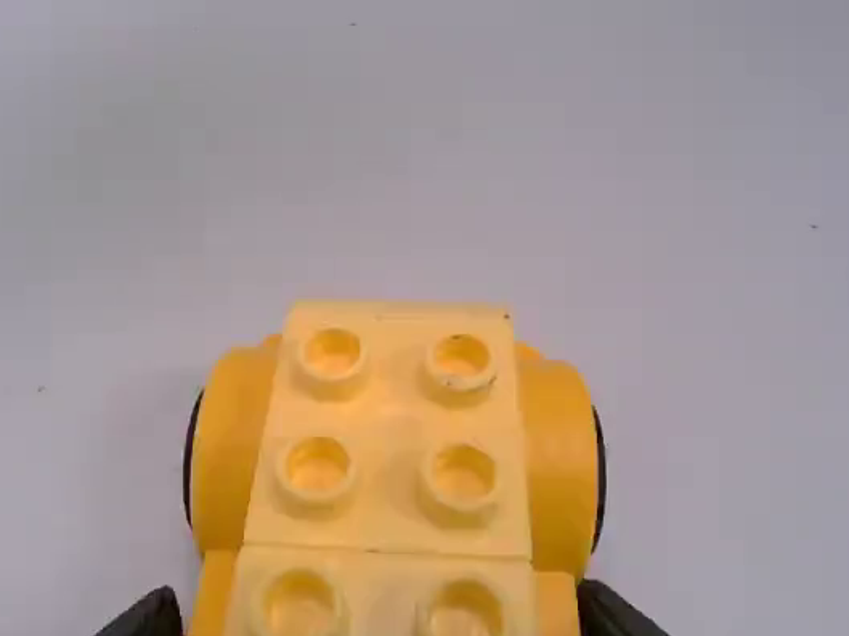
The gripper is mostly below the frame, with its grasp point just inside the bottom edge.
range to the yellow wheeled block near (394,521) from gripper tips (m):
0.032
